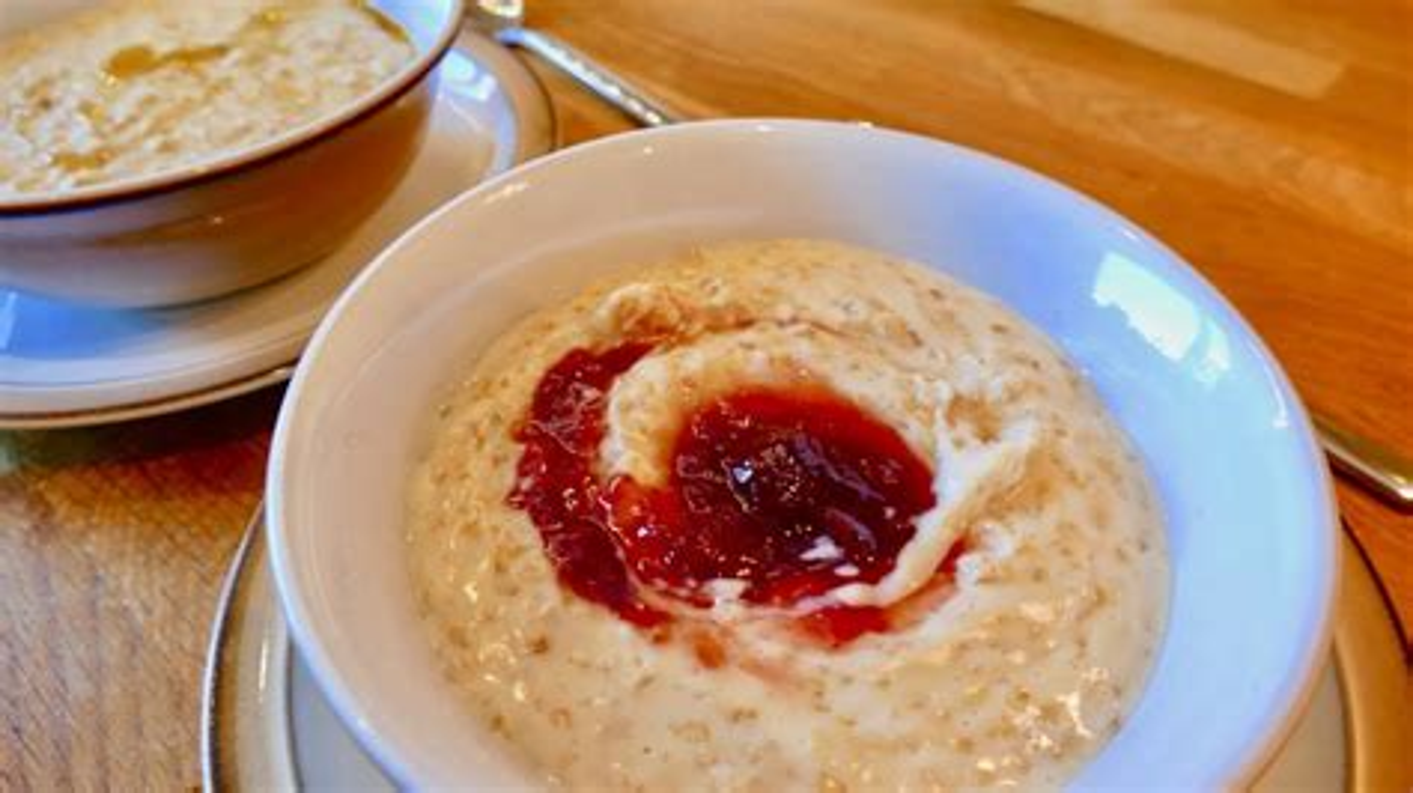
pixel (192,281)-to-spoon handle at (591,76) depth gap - 0.07 m
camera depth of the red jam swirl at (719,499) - 0.30 m
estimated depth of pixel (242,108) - 0.36 m
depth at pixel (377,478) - 0.29 m
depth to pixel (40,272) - 0.34 m
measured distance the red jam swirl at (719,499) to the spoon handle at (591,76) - 0.15 m
